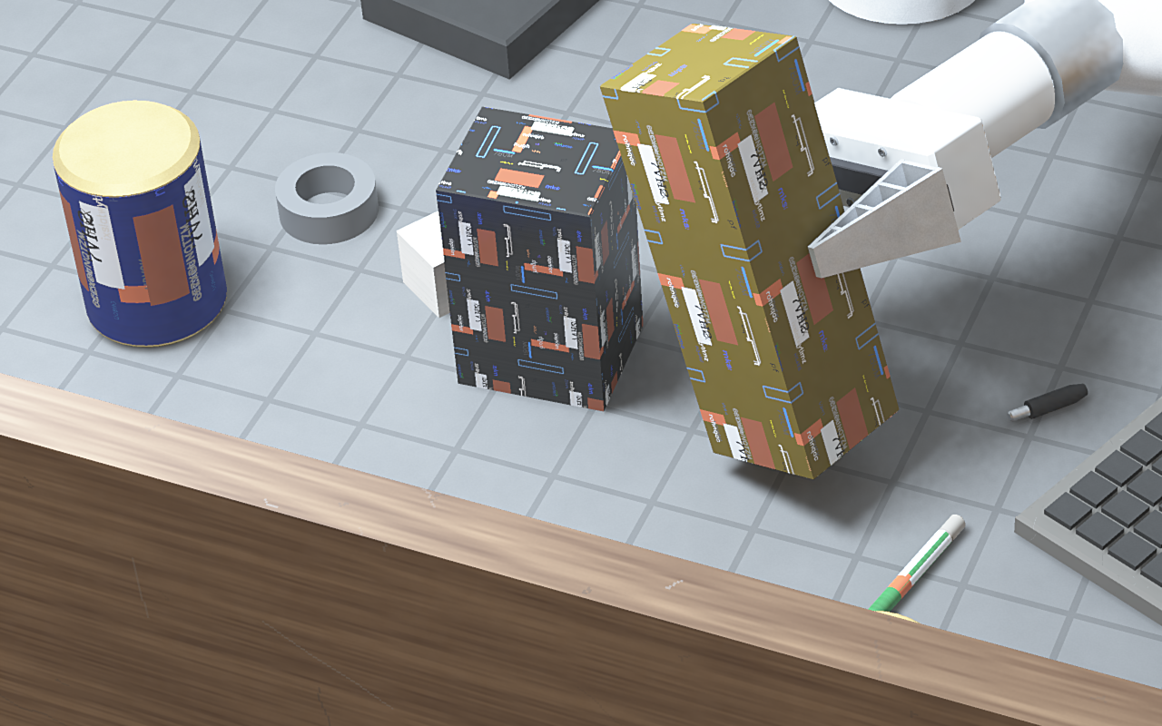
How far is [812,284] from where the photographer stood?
1434 millimetres

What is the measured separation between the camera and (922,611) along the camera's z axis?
144.2 centimetres

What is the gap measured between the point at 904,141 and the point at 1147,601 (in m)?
0.242

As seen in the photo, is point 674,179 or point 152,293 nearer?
point 674,179

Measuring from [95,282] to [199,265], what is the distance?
0.053 metres

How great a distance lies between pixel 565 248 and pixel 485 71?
300 mm

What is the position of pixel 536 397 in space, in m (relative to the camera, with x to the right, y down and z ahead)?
(-0.022, 0.017, 1.557)

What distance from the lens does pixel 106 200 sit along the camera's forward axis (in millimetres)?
1530

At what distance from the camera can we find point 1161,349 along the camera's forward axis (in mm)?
1560

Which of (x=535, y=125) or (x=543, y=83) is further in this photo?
(x=543, y=83)

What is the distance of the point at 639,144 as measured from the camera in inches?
55.75

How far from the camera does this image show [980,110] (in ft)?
4.894

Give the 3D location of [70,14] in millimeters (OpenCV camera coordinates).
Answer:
(-299, -204, 1816)

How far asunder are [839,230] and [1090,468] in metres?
0.178

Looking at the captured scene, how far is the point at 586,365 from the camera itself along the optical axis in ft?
5.019

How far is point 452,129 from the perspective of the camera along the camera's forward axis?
1719mm

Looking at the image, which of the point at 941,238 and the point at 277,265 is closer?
the point at 941,238
